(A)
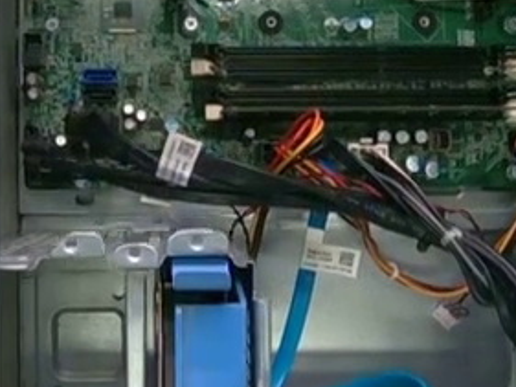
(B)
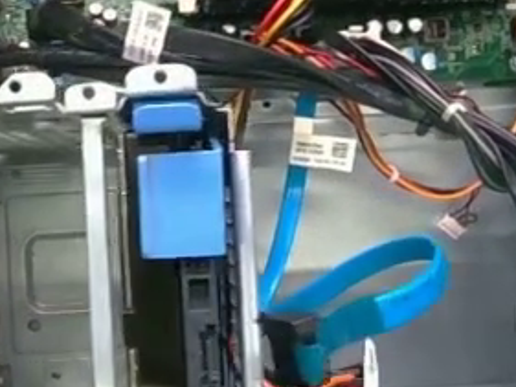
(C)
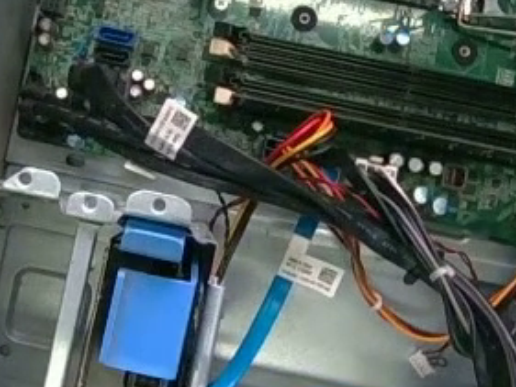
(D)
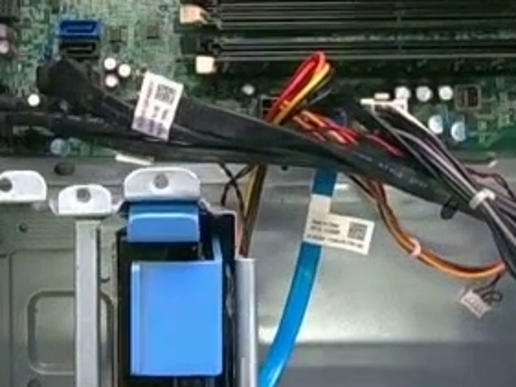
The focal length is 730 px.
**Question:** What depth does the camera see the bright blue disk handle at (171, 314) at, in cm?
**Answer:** roughly 16.8 centimeters

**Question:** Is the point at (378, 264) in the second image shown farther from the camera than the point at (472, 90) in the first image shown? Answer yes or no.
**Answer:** no

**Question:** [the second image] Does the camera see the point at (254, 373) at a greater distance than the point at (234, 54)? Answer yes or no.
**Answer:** no

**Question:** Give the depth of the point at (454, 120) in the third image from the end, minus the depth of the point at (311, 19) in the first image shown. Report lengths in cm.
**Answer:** -9.1 centimeters

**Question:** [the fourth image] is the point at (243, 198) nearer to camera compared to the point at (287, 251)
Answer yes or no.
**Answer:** yes

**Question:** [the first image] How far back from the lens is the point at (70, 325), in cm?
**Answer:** roughly 35.7 centimeters

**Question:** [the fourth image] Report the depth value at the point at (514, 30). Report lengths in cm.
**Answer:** roughly 31.1 centimeters

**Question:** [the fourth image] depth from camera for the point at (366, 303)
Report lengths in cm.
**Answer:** roughly 33.2 centimeters

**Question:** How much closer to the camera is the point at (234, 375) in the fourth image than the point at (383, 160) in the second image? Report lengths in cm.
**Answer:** 14.2 centimeters

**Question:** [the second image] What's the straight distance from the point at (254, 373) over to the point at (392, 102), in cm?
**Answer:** roughly 12.7 centimeters

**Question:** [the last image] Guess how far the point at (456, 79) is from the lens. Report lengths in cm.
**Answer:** roughly 31.4 centimeters

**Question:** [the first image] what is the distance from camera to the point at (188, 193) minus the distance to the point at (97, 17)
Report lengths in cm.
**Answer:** roughly -5.6 centimeters

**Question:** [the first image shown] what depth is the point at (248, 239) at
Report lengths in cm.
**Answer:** roughly 30.5 centimeters

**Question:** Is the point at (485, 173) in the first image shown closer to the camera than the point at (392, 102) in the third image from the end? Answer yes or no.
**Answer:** no

